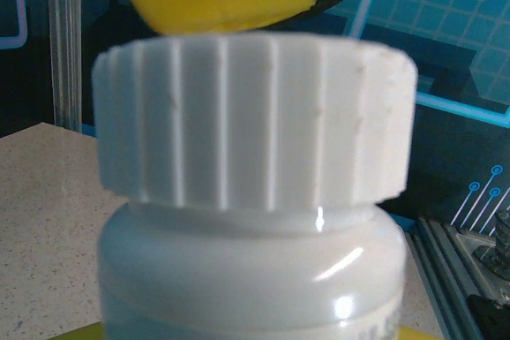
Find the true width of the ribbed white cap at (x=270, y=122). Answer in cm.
~2.4 cm.
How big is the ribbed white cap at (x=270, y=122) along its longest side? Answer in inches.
~2.1 in.
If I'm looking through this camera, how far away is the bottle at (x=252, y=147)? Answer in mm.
~48 mm.
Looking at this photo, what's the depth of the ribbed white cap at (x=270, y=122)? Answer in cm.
~4.7 cm.
